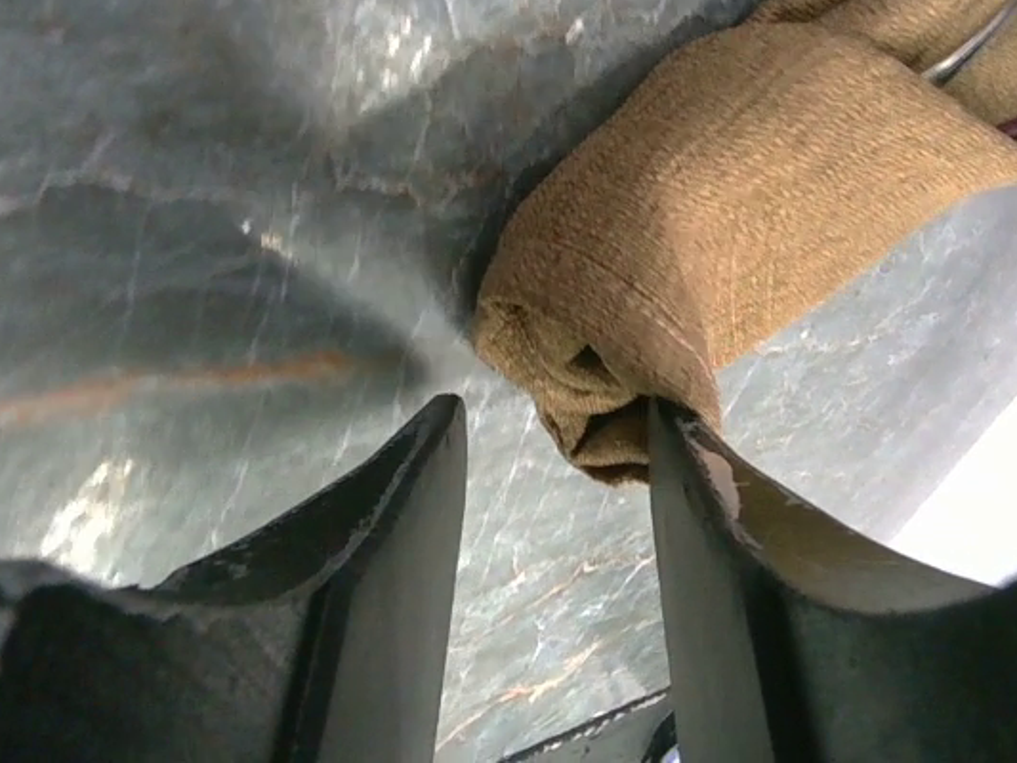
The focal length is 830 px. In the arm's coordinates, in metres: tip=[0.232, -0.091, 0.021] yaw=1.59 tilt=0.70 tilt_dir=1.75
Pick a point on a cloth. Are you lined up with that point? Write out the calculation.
Cloth: at (785, 151)
Spot straight below the gripper: (553, 410)
Gap right in the image ~ 0.047 m
Gap up in the image ~ 0.038 m
Image right, in the arm's axes = (cos(yaw), sin(yaw)) = (cos(1.59), sin(1.59)) = (-0.019, 1.000)
Image up, in the arm's axes = (-sin(yaw), cos(yaw)) = (-1.000, -0.019)
Move = gap right * image right + gap up * image up = 0.047 * (-0.019, 1.000) + 0.038 * (-1.000, -0.019) = (-0.039, 0.046) m
New position = tip + move = (0.232, -0.091) + (-0.039, 0.046) = (0.193, -0.045) m
Length of the move = sqrt((-0.039)**2 + 0.046**2) = 0.060 m
Lined up (within 0.02 m)? 0.060 >= 0.02, so no
